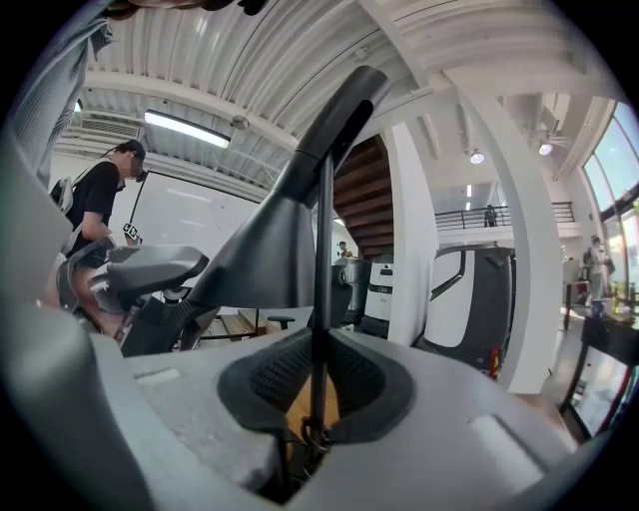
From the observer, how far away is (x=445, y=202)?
5024 millimetres

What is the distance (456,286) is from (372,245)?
2178 millimetres

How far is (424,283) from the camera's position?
65.81 inches

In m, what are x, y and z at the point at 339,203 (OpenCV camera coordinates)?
(0.346, -0.952, 2.657)

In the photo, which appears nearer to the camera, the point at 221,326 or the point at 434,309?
the point at 434,309

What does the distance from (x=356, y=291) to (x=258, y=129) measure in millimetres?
2664

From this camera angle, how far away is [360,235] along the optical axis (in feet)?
9.755

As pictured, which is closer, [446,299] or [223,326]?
[446,299]

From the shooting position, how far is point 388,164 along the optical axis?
1704 millimetres

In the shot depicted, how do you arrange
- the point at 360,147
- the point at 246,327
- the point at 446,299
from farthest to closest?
the point at 246,327, the point at 360,147, the point at 446,299

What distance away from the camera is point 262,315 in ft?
8.130

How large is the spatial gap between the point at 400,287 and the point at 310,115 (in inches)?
83.15

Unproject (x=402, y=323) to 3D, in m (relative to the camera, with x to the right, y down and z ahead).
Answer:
(0.634, 0.534, 1.027)

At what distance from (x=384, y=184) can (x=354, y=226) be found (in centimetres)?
107.1

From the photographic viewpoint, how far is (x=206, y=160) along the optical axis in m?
2.127

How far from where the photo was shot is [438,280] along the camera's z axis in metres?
1.053

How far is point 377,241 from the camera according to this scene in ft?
9.523

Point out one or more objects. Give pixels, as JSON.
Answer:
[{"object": "cone", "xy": [263, 246]}]
